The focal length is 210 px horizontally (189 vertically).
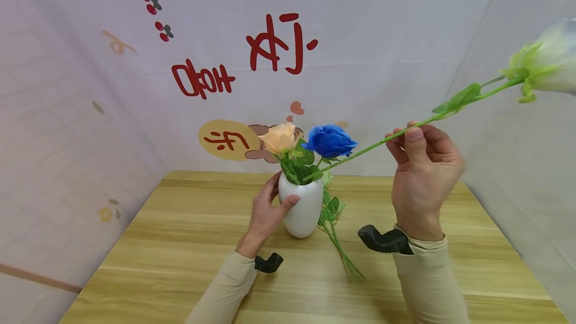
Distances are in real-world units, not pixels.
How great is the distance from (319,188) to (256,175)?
0.371 m

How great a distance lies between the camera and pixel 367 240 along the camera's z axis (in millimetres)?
300

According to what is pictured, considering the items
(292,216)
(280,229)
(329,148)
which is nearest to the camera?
(329,148)

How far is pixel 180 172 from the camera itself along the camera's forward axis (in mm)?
750

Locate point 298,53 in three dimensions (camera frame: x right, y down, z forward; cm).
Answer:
(2.0, -25.2, 44.3)

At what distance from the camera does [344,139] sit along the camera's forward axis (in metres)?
0.335

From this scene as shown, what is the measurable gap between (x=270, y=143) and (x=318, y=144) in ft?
0.290

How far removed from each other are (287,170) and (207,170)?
405 mm

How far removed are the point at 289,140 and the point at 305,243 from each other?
33.0cm

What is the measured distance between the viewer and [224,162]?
691mm

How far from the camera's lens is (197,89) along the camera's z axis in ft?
1.641

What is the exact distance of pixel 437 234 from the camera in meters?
0.270

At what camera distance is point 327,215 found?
1.957ft

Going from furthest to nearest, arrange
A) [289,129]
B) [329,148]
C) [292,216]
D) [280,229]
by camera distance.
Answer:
[280,229]
[292,216]
[289,129]
[329,148]

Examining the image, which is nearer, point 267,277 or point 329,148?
point 329,148

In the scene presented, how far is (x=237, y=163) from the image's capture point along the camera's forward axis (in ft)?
2.299

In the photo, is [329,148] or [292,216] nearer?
[329,148]

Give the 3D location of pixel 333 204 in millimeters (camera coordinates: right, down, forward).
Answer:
(127, 140, 612)

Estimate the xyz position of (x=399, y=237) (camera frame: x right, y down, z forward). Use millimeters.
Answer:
(155, 120, 297)

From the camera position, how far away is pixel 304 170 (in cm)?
41.6

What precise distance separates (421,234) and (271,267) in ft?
0.911

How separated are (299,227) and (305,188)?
15.2cm
